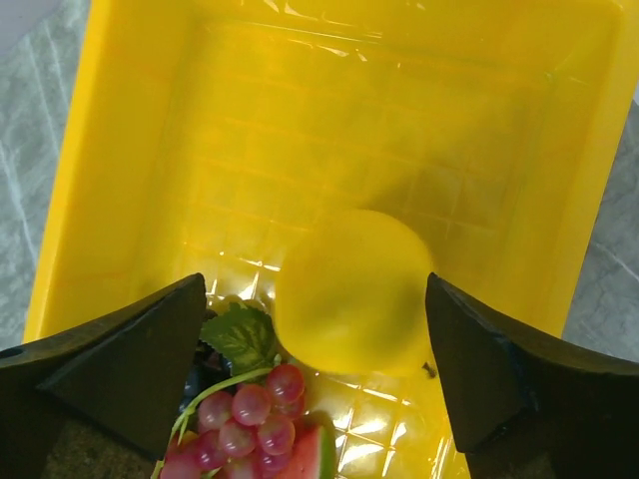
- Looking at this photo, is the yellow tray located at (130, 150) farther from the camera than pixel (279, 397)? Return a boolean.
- True
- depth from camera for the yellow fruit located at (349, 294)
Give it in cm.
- 15.7 centimetres.
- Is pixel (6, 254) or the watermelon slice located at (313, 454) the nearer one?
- The watermelon slice located at (313, 454).
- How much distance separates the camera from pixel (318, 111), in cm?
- 23.3 centimetres.
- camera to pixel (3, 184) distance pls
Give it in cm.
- 27.7 centimetres.
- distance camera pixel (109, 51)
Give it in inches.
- 7.6 inches.
